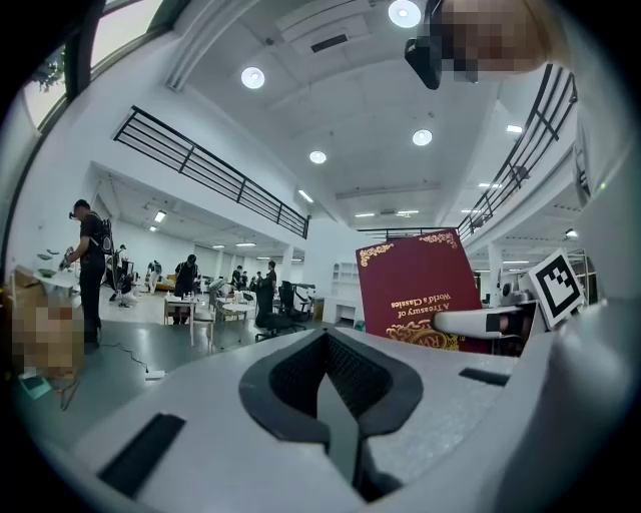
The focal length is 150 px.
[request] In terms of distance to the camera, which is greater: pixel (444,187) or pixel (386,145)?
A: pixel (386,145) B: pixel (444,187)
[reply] B
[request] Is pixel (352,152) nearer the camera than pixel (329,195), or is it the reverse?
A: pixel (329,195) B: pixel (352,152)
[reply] B
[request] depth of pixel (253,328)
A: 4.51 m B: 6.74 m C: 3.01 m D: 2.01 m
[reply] C
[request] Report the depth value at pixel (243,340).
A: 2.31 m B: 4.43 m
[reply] A
